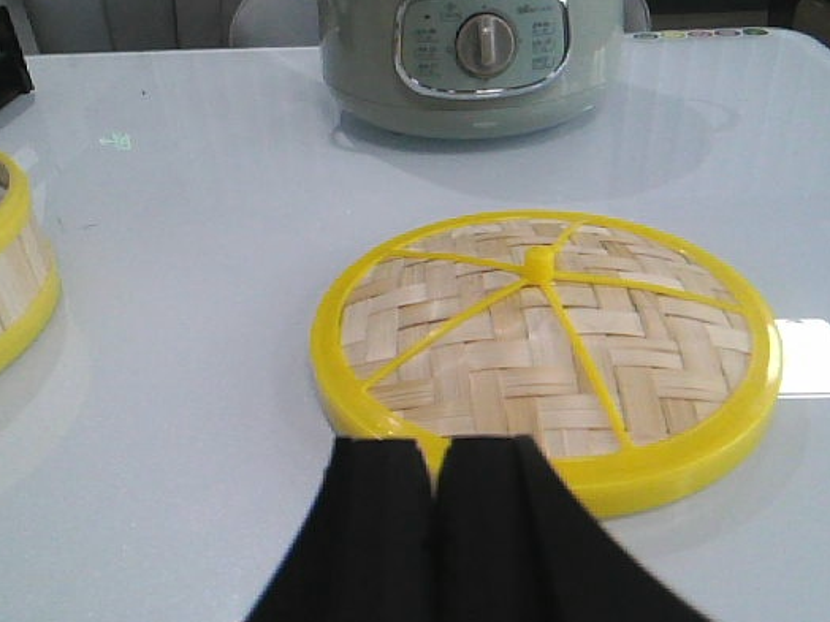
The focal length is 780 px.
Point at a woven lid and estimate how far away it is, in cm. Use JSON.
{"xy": [544, 339], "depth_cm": 34.4}
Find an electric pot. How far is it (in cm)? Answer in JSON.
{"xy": [469, 29], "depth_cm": 53.4}
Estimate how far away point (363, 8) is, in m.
0.562
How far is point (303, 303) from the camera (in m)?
0.440
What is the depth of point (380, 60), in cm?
57.1
